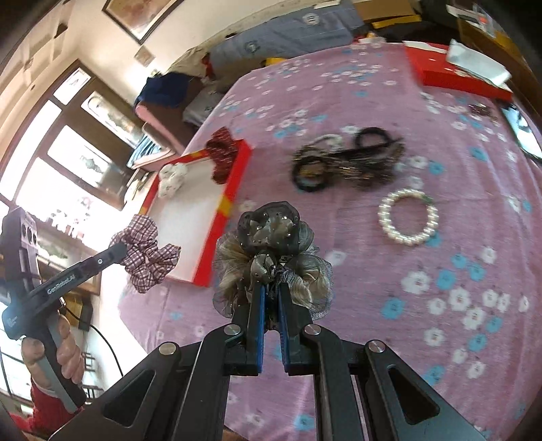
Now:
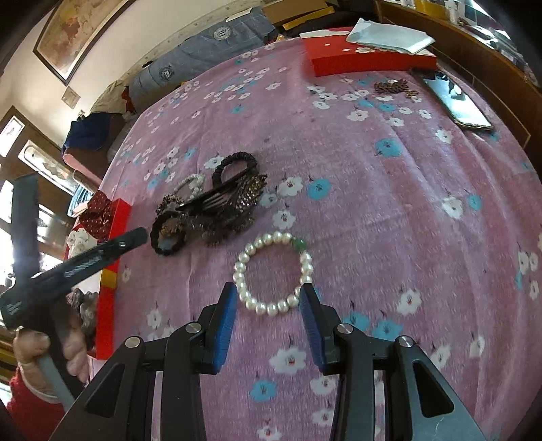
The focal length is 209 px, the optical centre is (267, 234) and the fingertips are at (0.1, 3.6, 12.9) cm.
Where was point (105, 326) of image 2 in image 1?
[212, 251]
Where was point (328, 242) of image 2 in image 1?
[444, 204]
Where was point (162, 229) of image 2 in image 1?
[302, 170]
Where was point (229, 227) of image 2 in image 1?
[379, 178]
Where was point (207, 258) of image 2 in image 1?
[351, 198]
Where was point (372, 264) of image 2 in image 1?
[469, 225]
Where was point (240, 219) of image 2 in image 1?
[385, 174]
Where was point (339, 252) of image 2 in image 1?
[451, 212]
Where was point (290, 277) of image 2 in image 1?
[421, 221]
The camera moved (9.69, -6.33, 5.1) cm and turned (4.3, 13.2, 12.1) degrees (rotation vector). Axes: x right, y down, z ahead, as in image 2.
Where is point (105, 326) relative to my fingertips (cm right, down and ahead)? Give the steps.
In image 1: (212, 251)
Lens distortion: too large to triangulate
Depth by eye ≈ 20.8 cm
Right of the camera ≈ -23.0 cm
Down from the camera ≈ 13.1 cm
Offset = (right, down, depth) − fingertips = (-23.0, 13.1, 20.8) − (0.1, 3.6, 12.9) = (-23.1, 9.5, 7.9) cm
Would the fingertips close on that exact spot? no
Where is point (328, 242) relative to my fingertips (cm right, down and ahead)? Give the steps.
In image 1: (444, 204)
Lens distortion: too large to triangulate
Depth by eye ≈ 16.3 cm
Right of the camera ≈ 4.9 cm
Down from the camera ≈ 0.7 cm
Offset = (right, down, depth) − fingertips = (4.9, 0.7, 16.3) − (0.1, 3.6, 12.9) = (4.8, -2.9, 3.4) cm
Would the fingertips close on that exact spot? no
